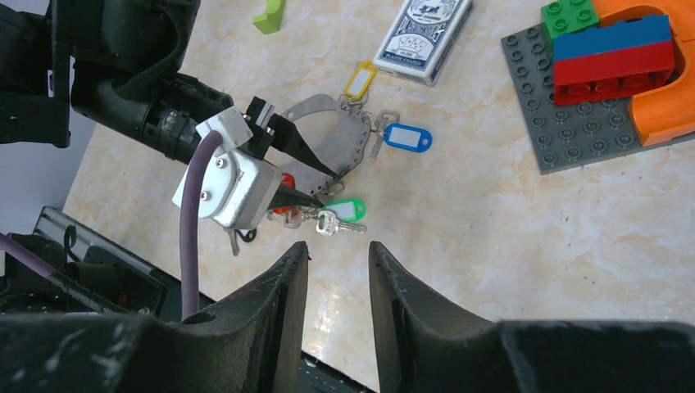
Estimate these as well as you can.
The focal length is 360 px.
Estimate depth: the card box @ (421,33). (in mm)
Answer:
335 millimeters
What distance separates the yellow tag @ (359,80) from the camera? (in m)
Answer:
0.378 meters
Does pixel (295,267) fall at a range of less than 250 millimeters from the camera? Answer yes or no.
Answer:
Yes
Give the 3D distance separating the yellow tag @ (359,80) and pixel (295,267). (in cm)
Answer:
30.9 centimeters
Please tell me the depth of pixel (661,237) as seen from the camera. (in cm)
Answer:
23.4 centimeters
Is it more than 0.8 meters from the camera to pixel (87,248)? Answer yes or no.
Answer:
No
